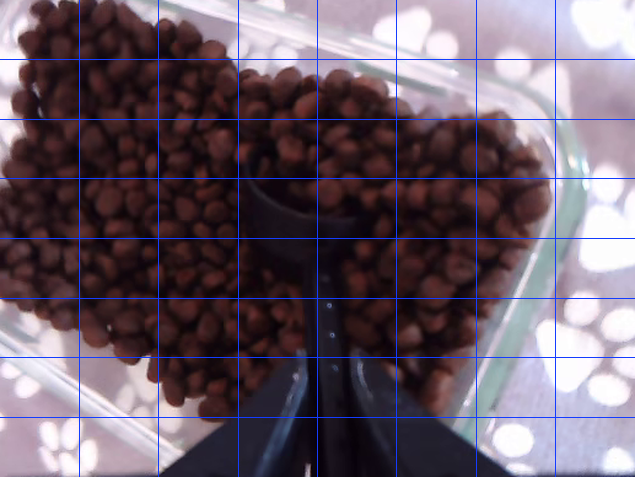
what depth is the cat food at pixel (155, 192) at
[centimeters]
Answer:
18.2 centimetres.
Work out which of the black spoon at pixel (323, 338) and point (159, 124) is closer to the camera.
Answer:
Looks like the black spoon at pixel (323, 338).
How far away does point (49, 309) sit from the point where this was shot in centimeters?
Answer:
Estimated at 17.7 centimetres.
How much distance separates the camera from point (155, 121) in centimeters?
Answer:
Approximately 17.8 centimetres.
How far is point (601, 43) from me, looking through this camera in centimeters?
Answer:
Approximately 17.9 centimetres.
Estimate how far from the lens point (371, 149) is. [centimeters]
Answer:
15.2 centimetres from the camera.
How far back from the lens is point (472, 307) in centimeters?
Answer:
About 13.4 centimetres from the camera.
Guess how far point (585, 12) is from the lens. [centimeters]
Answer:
It's about 18.3 centimetres away.
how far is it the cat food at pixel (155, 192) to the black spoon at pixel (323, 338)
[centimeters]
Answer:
My estimate is 8.9 centimetres.
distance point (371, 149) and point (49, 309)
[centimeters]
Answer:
That's roughly 11.3 centimetres.
